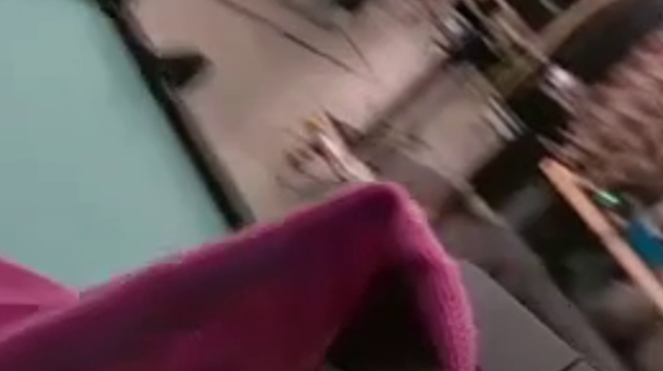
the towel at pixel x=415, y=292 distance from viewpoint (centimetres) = 9.0
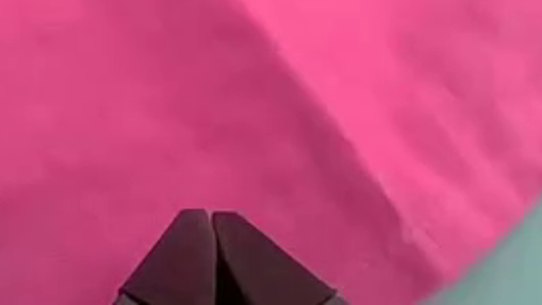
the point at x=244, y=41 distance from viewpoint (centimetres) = 16.5
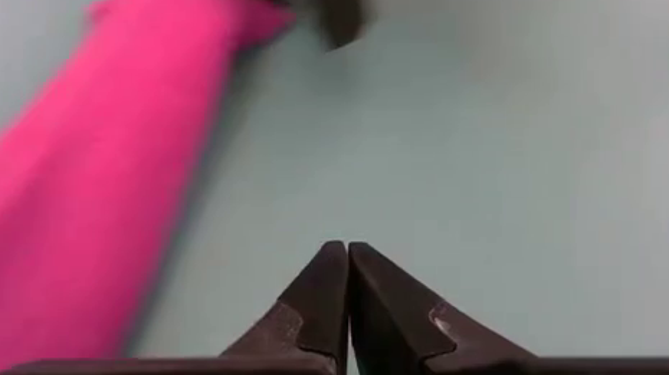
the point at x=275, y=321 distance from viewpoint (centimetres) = 6.8
